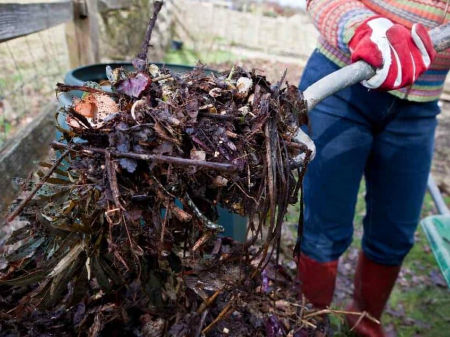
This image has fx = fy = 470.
Looking at this photo, is the red garden glove located at (391,52) or the red rubber boot located at (317,279) farther from where the picture was taken?
A) the red rubber boot
B) the red garden glove
-> A) the red rubber boot
Distance from the red rubber boot located at (317,279) to the red garden glove located at (391,52)?
A) 49.6 cm
B) 125.1 cm
C) 78.7 cm
-> A) 49.6 cm
distance from camera to pixel (343,19)?
A) 43.2 cm
B) 80.3 cm
C) 23.3 cm
-> B) 80.3 cm
closer to camera: pixel (377,101) or pixel (223,196)?
A) pixel (223,196)
B) pixel (377,101)
-> A) pixel (223,196)
Next, the distance between pixel (368,102) and pixel (377,101).
A) 10.1 cm
B) 1.7 cm
C) 3.0 cm
D) 5.6 cm
-> B) 1.7 cm
Tell me the distance between the camera and pixel (368,102).
A) 87.0 cm
B) 165.6 cm
-> A) 87.0 cm
